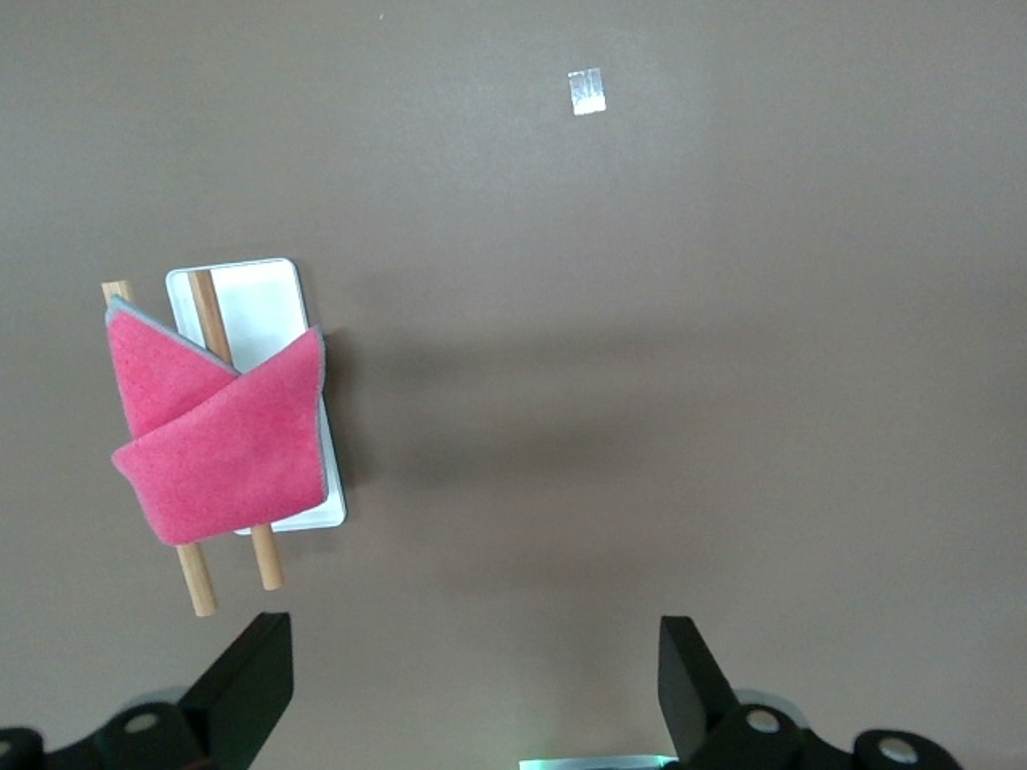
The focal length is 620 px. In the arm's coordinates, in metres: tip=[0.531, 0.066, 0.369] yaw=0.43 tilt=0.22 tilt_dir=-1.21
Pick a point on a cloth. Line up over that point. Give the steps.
Cloth: at (219, 433)
Going straight down, the gripper lands at: (512, 331)
Error right in the image ≈ -0.194 m
Error up in the image ≈ -0.039 m
Image right, in the arm's axes = (cos(yaw), sin(yaw)) = (cos(0.43), sin(0.43)) = (0.909, 0.417)
Image up, in the arm's axes = (-sin(yaw), cos(yaw)) = (-0.417, 0.909)
Move = error right × image right + error up × image up = -0.194 × (0.909, 0.417) + (-0.039) × (-0.417, 0.909) = (-0.160, -0.116) m
Goal = tip + move = (0.531, 0.066) + (-0.160, -0.116) = (0.371, -0.050) m
Length of the move = √((-0.160)² + (-0.116)²) = 0.198 m
Lined up before moving (within 0.02 m)? 0.198 ≥ 0.02, so no
